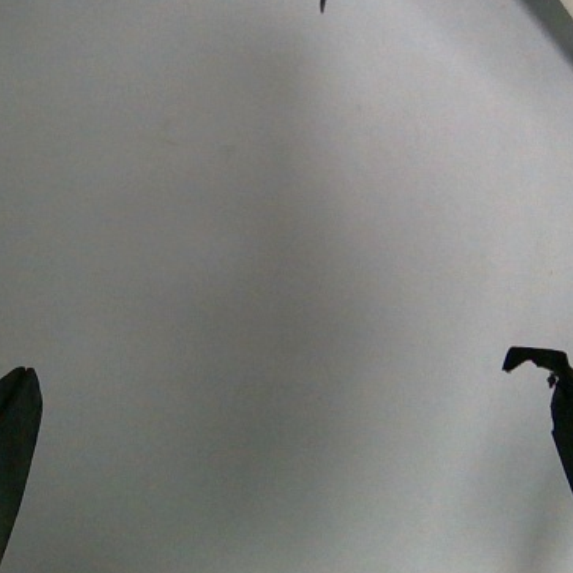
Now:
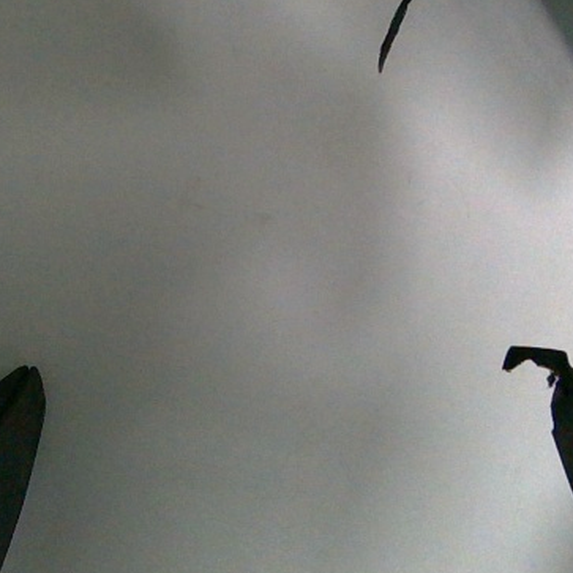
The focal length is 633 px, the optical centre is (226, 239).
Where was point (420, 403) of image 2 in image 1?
[390, 309]
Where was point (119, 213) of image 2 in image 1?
[104, 153]
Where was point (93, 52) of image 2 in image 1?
[68, 16]
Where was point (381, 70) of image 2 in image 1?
[323, 10]
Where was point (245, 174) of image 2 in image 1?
[210, 112]
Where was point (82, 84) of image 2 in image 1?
[61, 44]
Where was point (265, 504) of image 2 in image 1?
[257, 400]
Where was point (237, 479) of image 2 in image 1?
[230, 378]
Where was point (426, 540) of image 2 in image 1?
[408, 431]
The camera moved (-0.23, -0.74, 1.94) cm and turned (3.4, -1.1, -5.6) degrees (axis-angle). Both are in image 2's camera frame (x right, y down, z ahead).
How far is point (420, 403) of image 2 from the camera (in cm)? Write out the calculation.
Same point in image 1: (390, 309)
Lens distortion: small
With the camera's turn undone = (390, 309) rotated by (-3.4, 1.1, 5.6) degrees = (395, 364)
Shift in y = 364 - 403 = -39 px
Pixels from centre = 364 - 239 = 125 px
Depth = (focal length * move down - pixels from centre * move ahead) / shift = (633 * (-0.74) - 125 * 1.94) / (-39) = (-468.42 - 242.5) / (-39) = -710.92 / (-39) = 18.2 cm
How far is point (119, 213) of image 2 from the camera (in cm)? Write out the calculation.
Same point in image 1: (104, 153)
Lens distortion: small
With the camera's turn undone = (104, 153) rotated by (-3.4, 1.1, 5.6) degrees = (124, 180)
Shift in y = 180 - 213 = -33 px
Pixels from centre = 180 - 239 = -59 px
Depth = (focal length * move down - pixels from centre * move ahead) / shift = (633 * (-0.74) - (-59) * 1.94) / (-33) = (-468.42 - (-114.46)) / (-33) = -353.96 / (-33) = 10.7 cm
